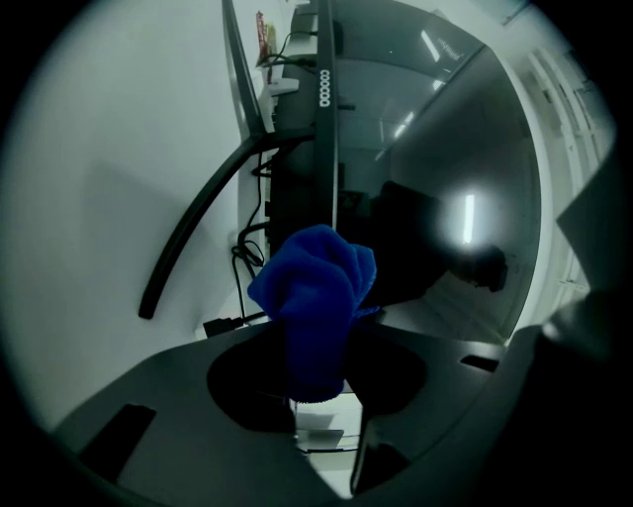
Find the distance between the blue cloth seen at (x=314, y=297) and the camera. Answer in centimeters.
Roughly 7.9 cm.
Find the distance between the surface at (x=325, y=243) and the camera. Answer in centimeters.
Roughly 9.3 cm.
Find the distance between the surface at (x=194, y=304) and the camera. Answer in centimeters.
Roughly 10.6 cm.
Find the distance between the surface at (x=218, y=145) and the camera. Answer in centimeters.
Roughly 11.7 cm.
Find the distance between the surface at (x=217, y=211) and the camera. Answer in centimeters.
Roughly 13.6 cm.
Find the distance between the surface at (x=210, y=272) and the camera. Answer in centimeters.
Roughly 13.1 cm.
